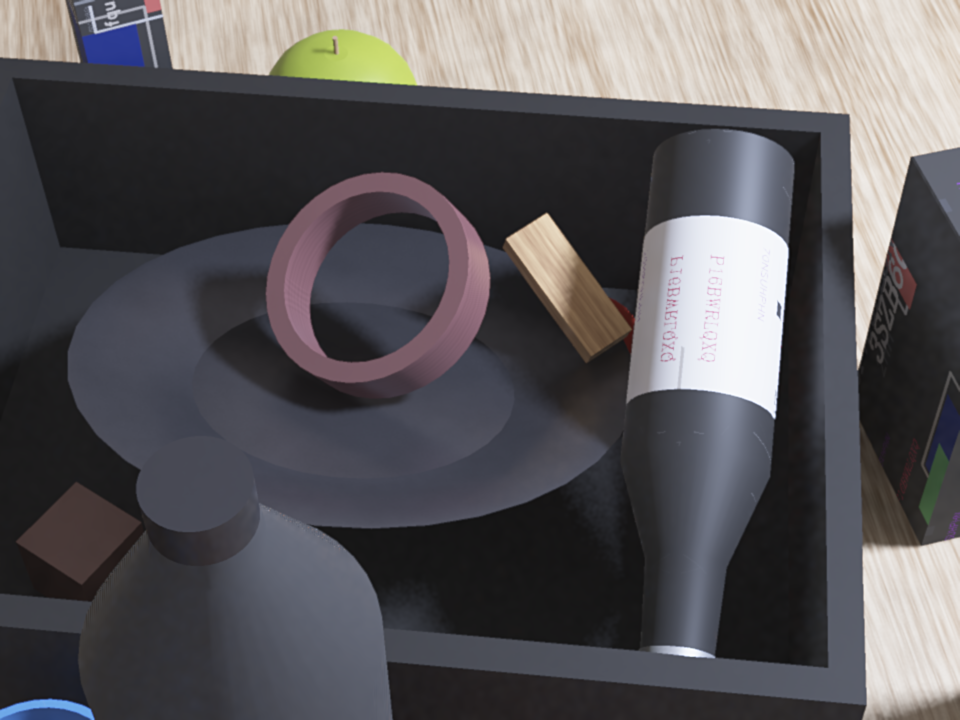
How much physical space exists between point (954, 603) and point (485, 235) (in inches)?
11.12

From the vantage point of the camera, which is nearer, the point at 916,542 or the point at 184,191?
the point at 916,542

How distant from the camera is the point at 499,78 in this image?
1013 mm

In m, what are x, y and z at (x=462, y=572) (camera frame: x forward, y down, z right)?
(0.806, 0.095, -0.008)

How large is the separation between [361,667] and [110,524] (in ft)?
0.97

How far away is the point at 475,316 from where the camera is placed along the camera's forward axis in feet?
2.46

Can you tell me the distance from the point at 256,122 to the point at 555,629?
0.897 ft

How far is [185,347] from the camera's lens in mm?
786

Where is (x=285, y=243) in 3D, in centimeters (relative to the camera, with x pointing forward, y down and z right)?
(77.5, -5.0, -8.3)

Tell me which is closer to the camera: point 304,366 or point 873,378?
point 304,366

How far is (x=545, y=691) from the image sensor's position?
650mm

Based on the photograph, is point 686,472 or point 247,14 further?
point 247,14

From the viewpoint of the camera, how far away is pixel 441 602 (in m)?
0.80

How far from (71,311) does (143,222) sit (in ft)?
0.19

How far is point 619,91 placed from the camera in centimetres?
100.5

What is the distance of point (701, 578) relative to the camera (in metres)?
0.69

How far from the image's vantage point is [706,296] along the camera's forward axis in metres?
0.72
